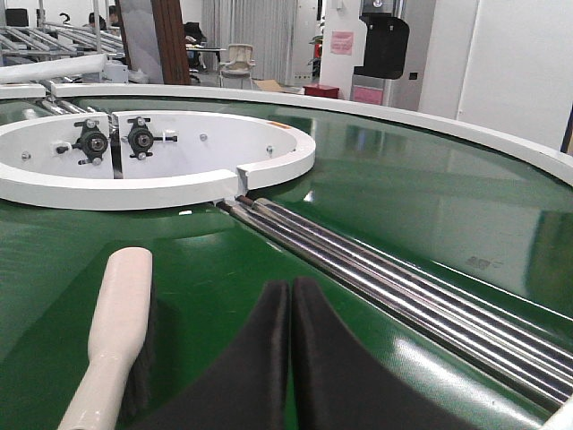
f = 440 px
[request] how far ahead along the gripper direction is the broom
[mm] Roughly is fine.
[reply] About 139 mm
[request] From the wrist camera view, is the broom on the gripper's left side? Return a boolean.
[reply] True
